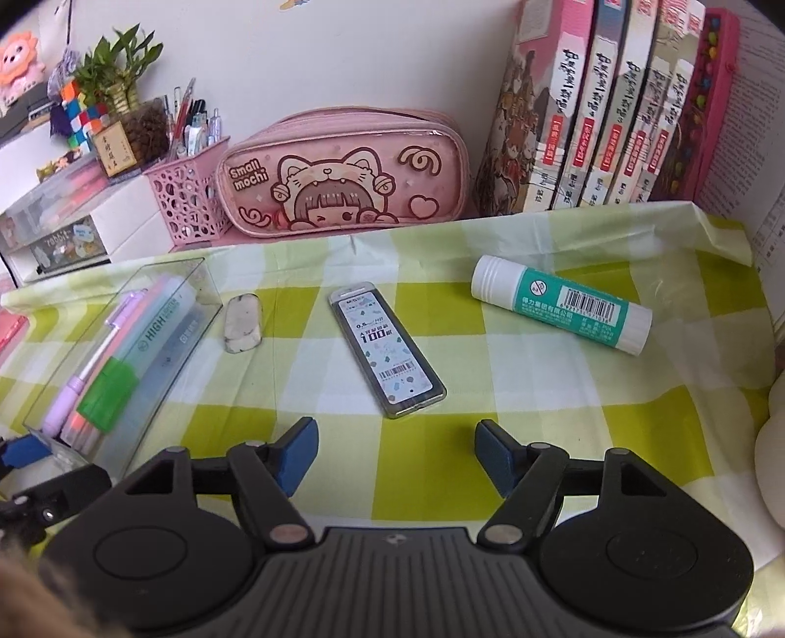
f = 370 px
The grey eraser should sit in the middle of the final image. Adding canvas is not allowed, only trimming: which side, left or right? right
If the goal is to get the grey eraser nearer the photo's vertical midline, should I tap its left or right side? left
